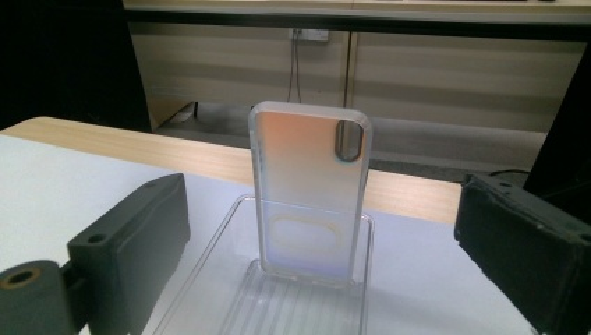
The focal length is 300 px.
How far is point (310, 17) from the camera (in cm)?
89.7
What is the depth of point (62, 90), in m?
1.057
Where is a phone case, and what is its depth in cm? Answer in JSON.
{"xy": [311, 140], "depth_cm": 18.3}
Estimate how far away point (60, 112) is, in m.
1.105
